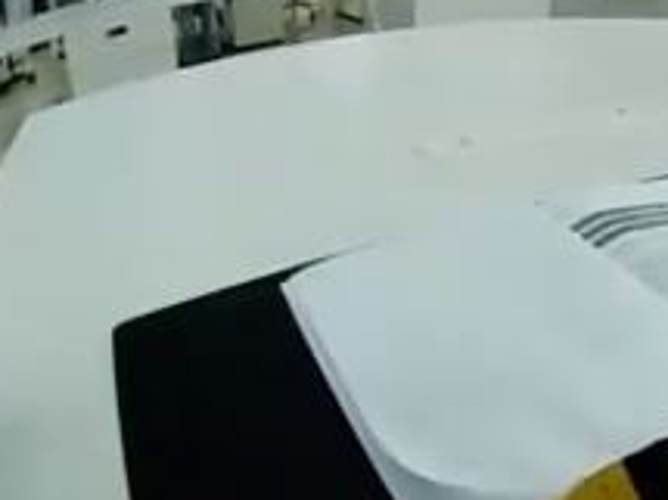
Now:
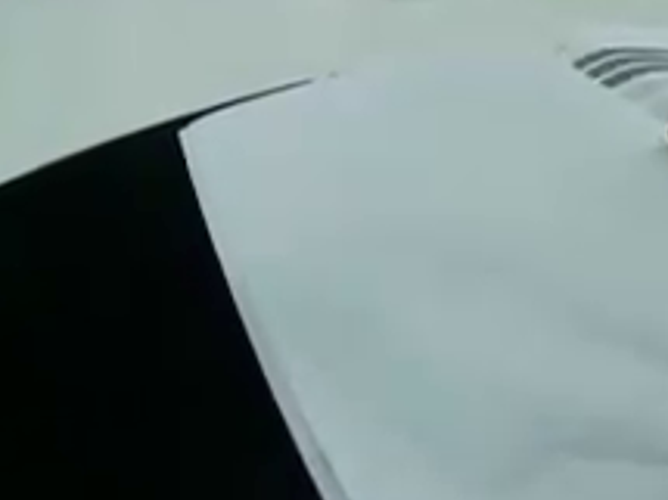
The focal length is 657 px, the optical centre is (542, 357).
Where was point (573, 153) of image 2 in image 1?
[571, 306]
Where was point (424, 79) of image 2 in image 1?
[461, 245]
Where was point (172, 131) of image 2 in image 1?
[275, 285]
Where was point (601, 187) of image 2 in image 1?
[589, 332]
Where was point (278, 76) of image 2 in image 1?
[349, 239]
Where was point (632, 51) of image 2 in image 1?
[617, 211]
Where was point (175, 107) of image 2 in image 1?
[272, 263]
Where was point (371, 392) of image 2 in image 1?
[442, 475]
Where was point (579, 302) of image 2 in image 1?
[571, 416]
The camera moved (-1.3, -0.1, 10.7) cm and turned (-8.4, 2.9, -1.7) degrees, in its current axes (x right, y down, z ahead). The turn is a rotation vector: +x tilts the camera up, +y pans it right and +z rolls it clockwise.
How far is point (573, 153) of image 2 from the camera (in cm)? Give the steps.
Match in image 1: (571, 306)
Lens distortion: too large to triangulate
Depth by eye ≈ 24.9 cm
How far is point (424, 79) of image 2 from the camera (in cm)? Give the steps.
Match in image 1: (461, 245)
Lens distortion: too large to triangulate
Depth by eye ≈ 29.0 cm
